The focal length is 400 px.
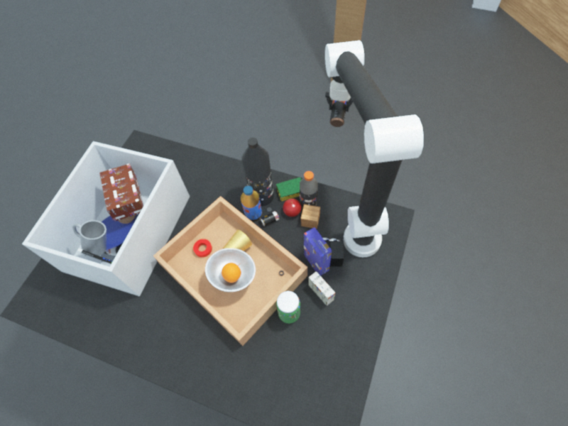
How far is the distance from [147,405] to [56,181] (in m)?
1.553

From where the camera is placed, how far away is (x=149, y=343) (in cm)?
122.8

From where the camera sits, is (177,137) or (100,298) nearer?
(100,298)

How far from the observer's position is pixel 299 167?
255.8cm

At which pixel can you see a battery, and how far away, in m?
[269,219], 1.392 m

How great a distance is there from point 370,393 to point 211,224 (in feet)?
3.777

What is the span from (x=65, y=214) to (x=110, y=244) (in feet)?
0.556

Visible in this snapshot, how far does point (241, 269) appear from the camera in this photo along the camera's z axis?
1.295m

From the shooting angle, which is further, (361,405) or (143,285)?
(143,285)

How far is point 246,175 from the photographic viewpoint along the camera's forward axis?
51.60 inches

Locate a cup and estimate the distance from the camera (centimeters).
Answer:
(238,241), 131.1 centimeters

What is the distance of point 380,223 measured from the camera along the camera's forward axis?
1.198 m

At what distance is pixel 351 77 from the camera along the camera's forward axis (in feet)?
3.570

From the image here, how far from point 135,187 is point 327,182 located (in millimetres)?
1407

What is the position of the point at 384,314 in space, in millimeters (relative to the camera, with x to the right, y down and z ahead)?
(312, 315, 1241)

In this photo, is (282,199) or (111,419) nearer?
(282,199)

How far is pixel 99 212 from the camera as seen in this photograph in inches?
57.51

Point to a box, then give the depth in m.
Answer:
(321, 288), 1.214 m

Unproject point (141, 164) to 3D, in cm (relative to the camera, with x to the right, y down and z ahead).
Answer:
(-48.7, -16.6, 136.6)

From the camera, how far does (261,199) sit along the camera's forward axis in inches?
55.75
